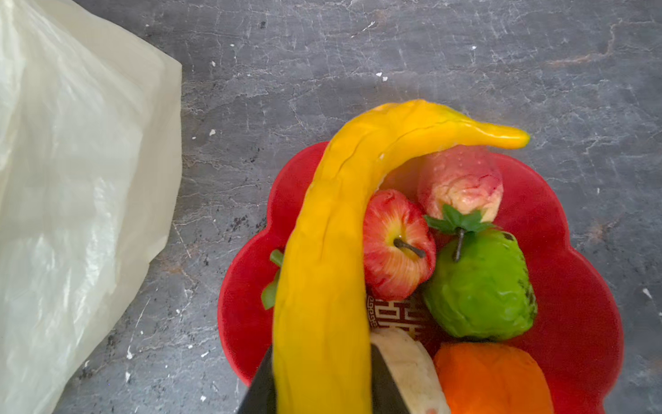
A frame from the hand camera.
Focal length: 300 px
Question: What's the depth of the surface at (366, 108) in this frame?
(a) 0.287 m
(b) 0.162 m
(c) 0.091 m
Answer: a

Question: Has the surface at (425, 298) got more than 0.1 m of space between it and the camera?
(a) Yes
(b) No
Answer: a

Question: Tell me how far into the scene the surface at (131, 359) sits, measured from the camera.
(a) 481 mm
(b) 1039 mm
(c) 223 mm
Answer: c

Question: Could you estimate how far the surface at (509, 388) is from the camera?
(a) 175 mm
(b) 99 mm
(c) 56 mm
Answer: a

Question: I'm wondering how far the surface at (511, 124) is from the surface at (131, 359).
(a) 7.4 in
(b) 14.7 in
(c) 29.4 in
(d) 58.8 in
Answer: b

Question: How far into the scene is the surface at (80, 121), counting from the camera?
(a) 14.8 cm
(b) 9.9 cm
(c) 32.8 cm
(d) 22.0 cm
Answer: a

